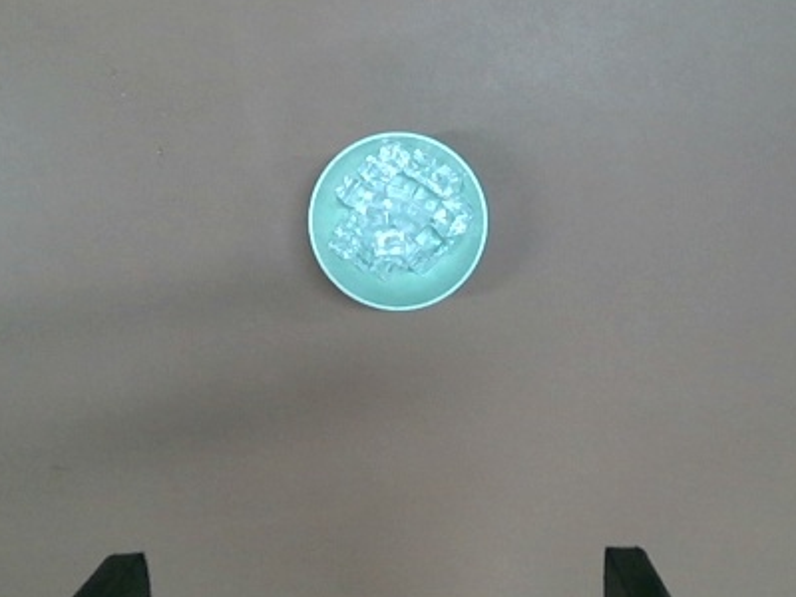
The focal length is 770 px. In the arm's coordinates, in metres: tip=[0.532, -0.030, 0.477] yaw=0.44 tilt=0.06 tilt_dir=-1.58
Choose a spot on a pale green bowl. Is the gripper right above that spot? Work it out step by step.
Pale green bowl: at (404, 291)
Where the gripper would land: (424, 262)
Offset right in the image ≈ -0.016 m
Offset up in the image ≈ -0.021 m
Image right, in the arm's axes = (cos(yaw), sin(yaw)) = (cos(0.44), sin(0.44)) = (0.905, 0.426)
Image up, in the arm's axes = (-sin(yaw), cos(yaw)) = (-0.426, 0.905)
Move = offset right × image right + offset up × image up = -0.016 × (0.905, 0.426) + (-0.021) × (-0.426, 0.905) = (-0.006, -0.026) m
New position = tip + move = (0.532, -0.030) + (-0.006, -0.026) = (0.526, -0.056) m
Length of the move = √((-0.006)² + (-0.026)²) = 0.027 m
Lined up (within 0.02 m)? 0.027 ≥ 0.02, so no
